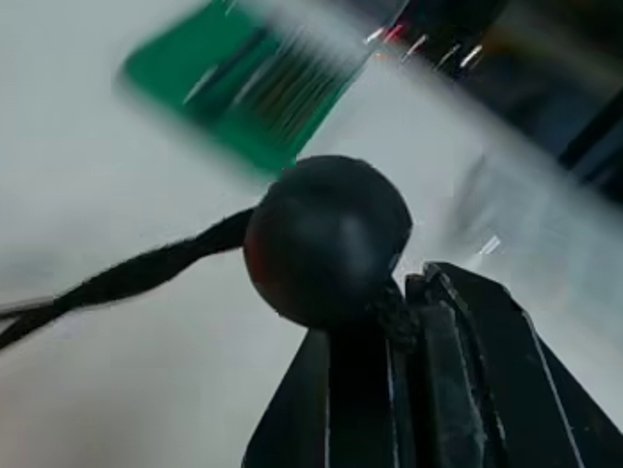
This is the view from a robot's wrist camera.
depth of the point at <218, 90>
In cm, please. 41.4 cm.
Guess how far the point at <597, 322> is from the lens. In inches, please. 17.9 in.
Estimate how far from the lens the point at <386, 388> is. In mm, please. 71 mm.
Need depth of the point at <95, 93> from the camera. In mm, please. 370 mm.
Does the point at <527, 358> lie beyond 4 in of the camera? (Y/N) N.
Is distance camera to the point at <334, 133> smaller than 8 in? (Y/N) N.
